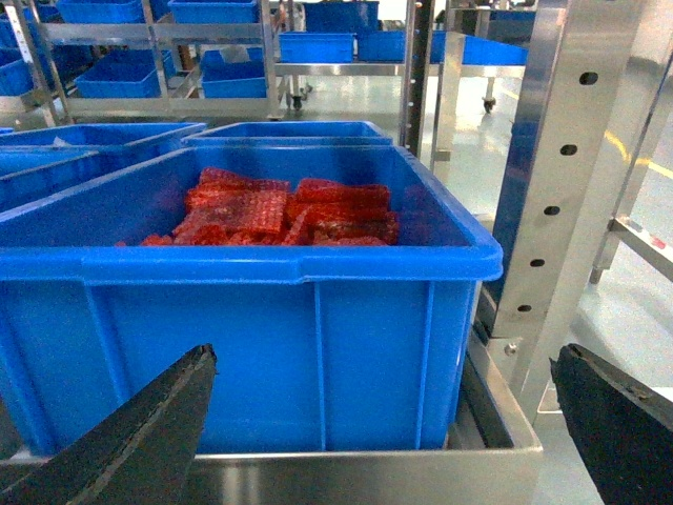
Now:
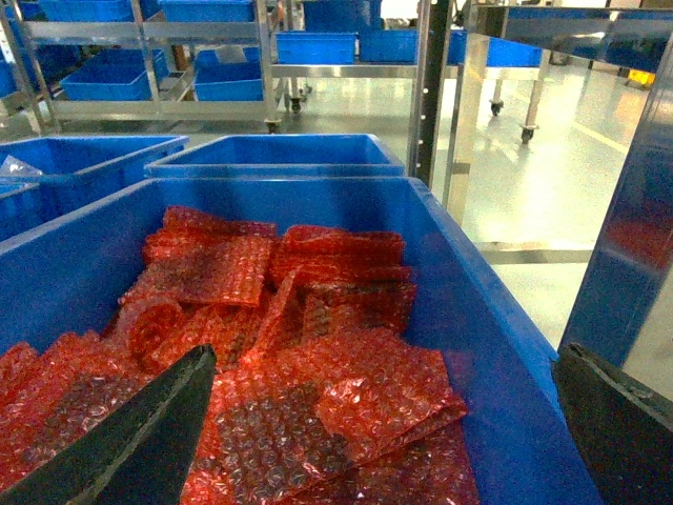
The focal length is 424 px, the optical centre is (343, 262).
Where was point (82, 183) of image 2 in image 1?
[129, 153]
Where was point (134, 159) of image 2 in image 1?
[165, 138]
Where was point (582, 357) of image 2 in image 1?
on the gripper
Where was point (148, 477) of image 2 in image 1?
on the gripper
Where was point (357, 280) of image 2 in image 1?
[353, 219]
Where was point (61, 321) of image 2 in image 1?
[137, 238]
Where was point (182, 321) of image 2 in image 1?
[225, 240]
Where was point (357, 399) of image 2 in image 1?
hidden
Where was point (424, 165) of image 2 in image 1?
[412, 145]
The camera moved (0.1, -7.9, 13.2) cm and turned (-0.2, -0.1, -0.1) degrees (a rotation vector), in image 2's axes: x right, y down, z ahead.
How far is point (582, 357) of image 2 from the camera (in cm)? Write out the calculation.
Same point in image 1: it moves with the camera, so can't triangulate
Depth ≈ 9.2 cm
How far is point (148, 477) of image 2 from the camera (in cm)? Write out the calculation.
Same point in image 1: it moves with the camera, so can't triangulate
Depth ≈ 7.3 cm
